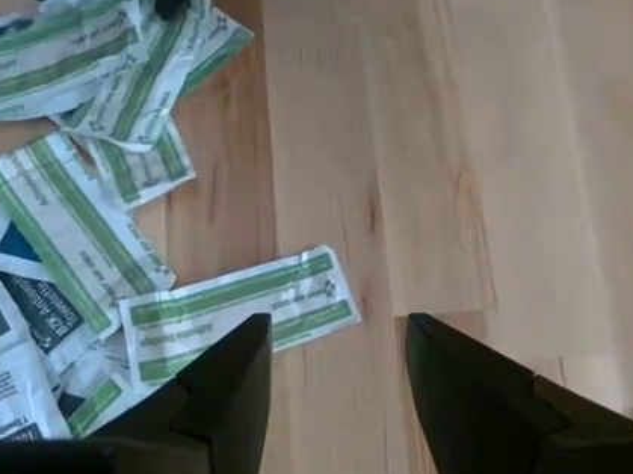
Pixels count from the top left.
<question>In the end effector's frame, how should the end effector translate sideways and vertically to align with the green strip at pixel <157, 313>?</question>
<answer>64 mm to the left, then 32 mm down</answer>
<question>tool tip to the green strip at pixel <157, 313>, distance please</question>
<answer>~98 mm</answer>
